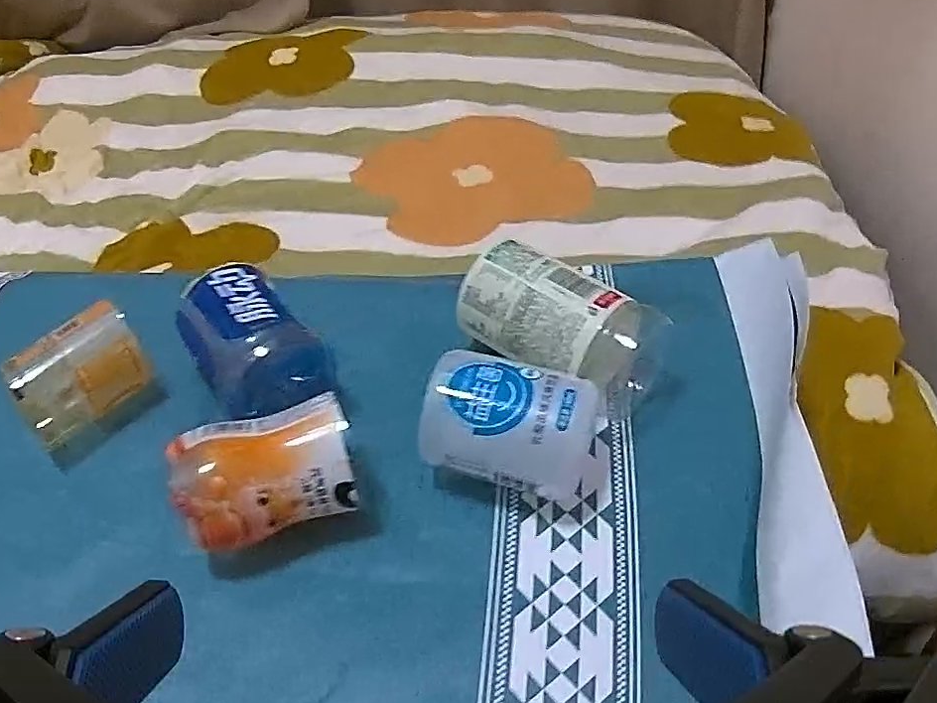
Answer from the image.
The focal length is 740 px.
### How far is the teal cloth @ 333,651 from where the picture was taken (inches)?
12.7 inches

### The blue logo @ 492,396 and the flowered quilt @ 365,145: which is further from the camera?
the flowered quilt

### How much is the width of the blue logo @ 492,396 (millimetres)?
42 millimetres

